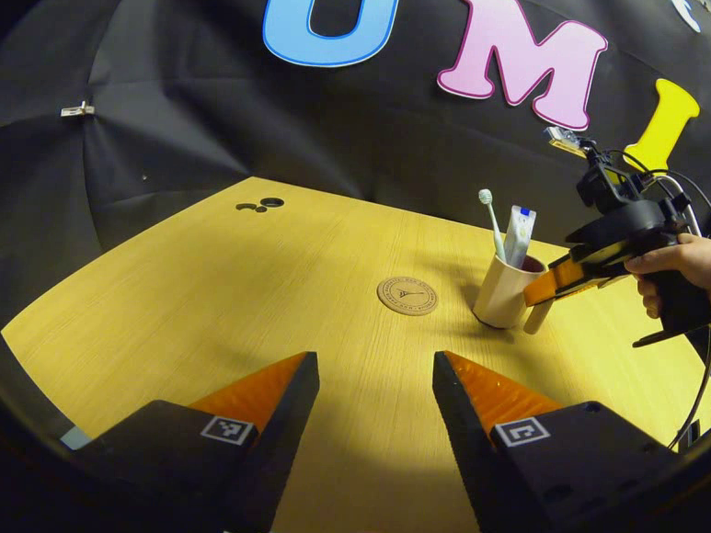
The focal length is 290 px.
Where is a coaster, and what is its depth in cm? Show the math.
Position in the image: (408, 294)
Edge pixels: (376, 290), (437, 302)
Span in the image = √((437 - 376)² + (302 - 290)²) = 62 px
Real span ≈ 8.8 cm
Distance from the camera = focal length · real span / span in the image = 290 · 8.8 / 62 = 41.2 cm
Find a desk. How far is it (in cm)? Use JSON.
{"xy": [232, 294], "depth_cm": 32.7}
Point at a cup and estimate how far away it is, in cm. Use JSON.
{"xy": [504, 294], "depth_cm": 34.4}
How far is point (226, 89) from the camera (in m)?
0.559
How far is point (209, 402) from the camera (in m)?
0.085
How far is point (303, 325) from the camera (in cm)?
30.7
